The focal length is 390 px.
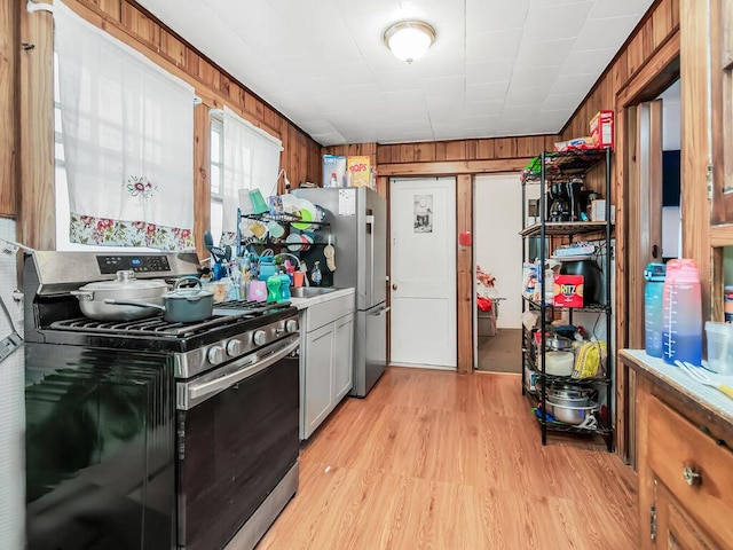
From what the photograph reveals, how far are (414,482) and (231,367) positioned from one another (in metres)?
1.24

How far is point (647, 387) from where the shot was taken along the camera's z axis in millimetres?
1048

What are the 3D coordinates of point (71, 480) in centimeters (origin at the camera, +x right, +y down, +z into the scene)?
(-96, 67, 127)

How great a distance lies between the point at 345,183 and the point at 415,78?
1225 millimetres

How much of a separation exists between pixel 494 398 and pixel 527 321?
76 cm

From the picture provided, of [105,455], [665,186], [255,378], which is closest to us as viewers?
[105,455]

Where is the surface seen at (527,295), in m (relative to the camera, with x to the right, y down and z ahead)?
(1.24, 0.15, 3.02)

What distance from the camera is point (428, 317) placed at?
4.24 meters

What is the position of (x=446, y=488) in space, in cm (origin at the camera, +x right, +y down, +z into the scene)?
(40, 109, 200)

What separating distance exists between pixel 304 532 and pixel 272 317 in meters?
0.92

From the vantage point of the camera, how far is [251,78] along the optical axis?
2676 mm

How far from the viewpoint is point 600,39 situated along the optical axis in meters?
2.18

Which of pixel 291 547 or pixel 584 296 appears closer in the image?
pixel 291 547

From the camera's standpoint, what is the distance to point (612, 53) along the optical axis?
7.64ft

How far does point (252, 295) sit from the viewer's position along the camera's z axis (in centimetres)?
227

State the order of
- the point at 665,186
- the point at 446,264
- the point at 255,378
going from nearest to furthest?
the point at 255,378, the point at 665,186, the point at 446,264

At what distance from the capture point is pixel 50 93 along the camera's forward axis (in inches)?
60.2

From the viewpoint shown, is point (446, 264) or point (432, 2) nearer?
point (432, 2)

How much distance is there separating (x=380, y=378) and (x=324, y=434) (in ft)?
4.31

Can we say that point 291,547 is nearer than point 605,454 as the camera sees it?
Yes

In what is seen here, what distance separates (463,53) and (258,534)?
2.67m

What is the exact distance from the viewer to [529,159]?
3879 mm

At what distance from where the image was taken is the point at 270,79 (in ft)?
8.84
